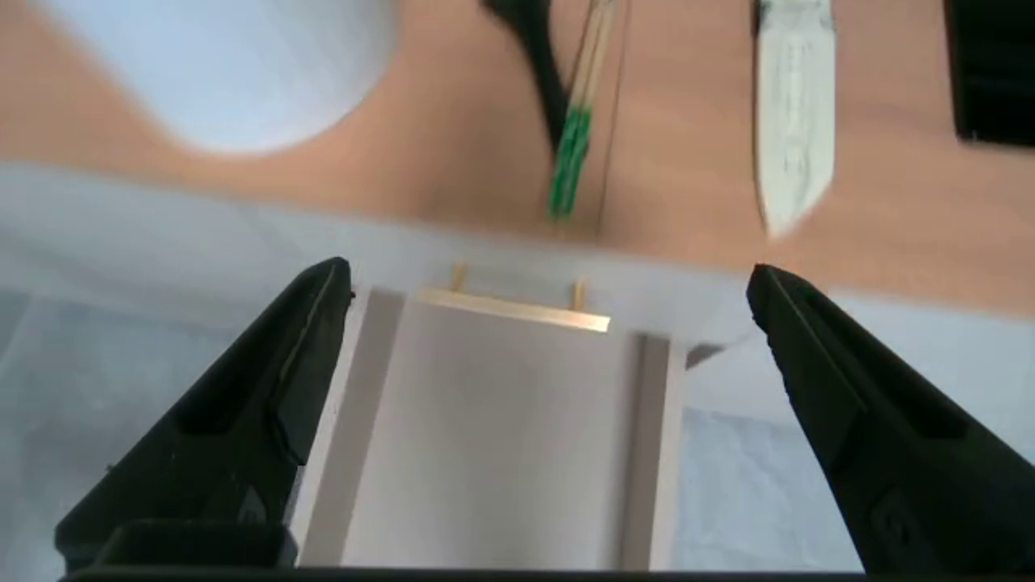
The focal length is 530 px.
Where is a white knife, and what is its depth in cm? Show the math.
Position in the image: (793, 112)
Edge pixels: (754, 118), (835, 118)
Apparent size = 835 - 754 = 81 px
Actual size ≈ 5.1 cm
Depth = focal length × actual size / apparent size = 530 × 5.1 / 81 = 33.4 cm
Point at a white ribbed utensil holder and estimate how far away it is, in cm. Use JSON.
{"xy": [241, 65], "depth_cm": 21.8}
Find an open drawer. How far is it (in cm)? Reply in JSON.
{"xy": [502, 437], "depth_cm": 64.6}
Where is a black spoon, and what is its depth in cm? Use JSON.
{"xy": [536, 39], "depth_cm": 32.2}
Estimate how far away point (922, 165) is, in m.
0.317
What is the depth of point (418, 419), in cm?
64.8
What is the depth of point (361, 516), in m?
0.617
